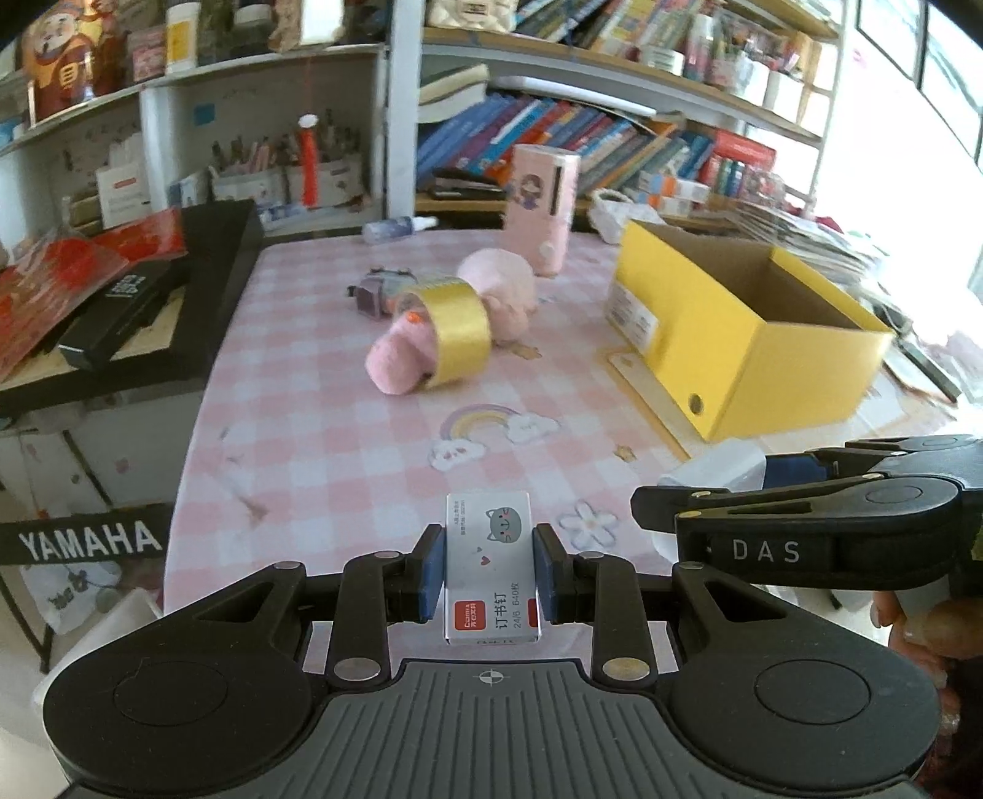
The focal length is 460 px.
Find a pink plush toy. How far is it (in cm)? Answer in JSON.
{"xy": [397, 362], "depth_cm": 34.7}
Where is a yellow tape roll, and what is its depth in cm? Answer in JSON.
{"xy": [455, 309], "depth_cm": 33.0}
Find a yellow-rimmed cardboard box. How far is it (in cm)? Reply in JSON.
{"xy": [752, 342], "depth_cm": 29.6}
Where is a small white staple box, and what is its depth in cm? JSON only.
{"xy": [489, 603], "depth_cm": 12.5}
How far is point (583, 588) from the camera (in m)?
0.098
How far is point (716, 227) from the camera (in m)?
0.858
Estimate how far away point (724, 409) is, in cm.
33.8
